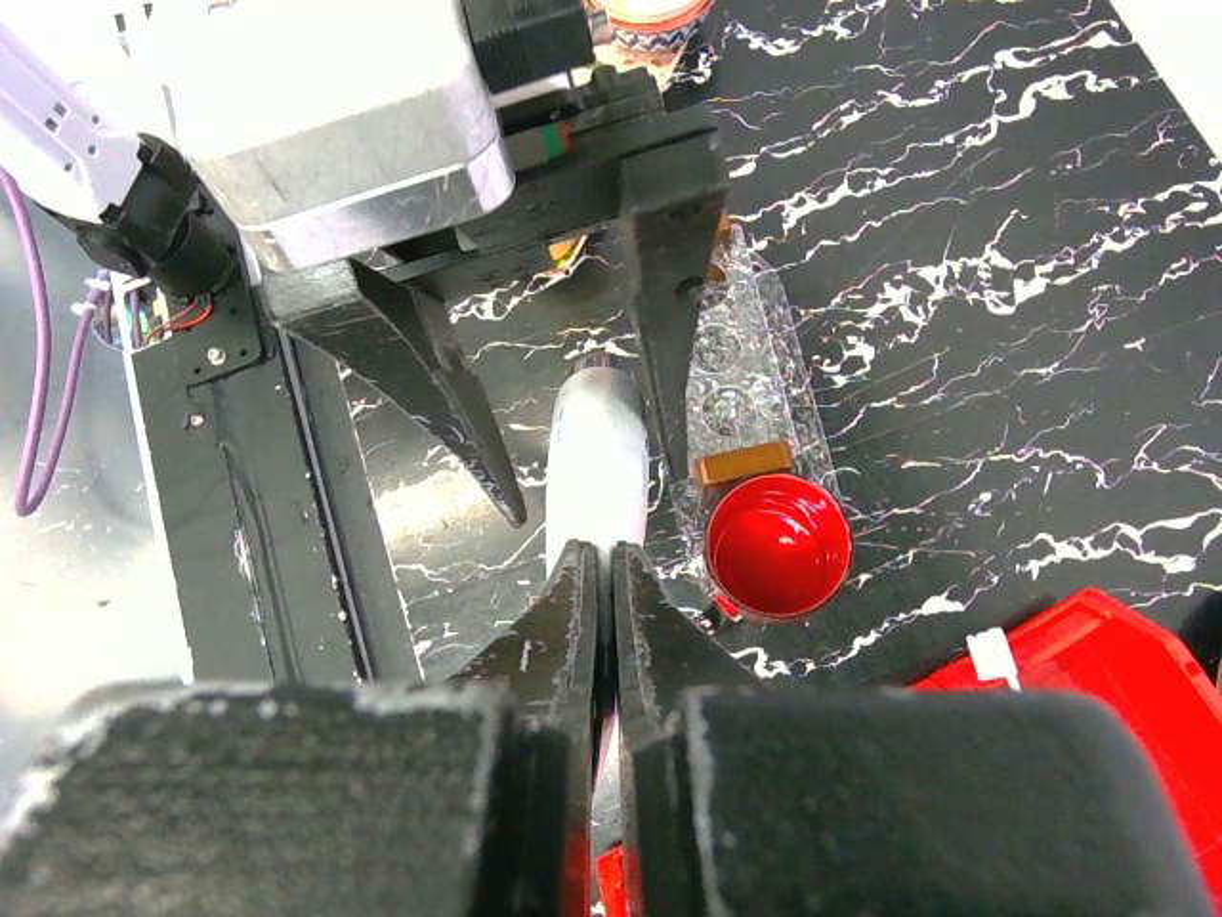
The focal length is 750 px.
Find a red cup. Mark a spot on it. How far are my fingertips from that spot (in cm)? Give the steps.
Where the fingertips would meet: at (609, 564), depth ≈ 14.9 cm
Red cup: at (778, 539), depth ≈ 48.0 cm
Forward = object depth − fingertip depth = 48.0 − 14.9 = 33.1 cm
Right of the fingertips ≈ 10.4 cm
Down from the fingertips ≈ 2.7 cm
Total distance = √(forward² + right² + down²) = √(33.1² + 10.4² + 2.7²) = 34.8 cm
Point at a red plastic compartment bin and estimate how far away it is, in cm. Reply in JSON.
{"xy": [1093, 648], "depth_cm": 48.7}
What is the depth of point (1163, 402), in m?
0.53
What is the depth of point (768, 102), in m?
0.62
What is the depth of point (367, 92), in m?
0.10
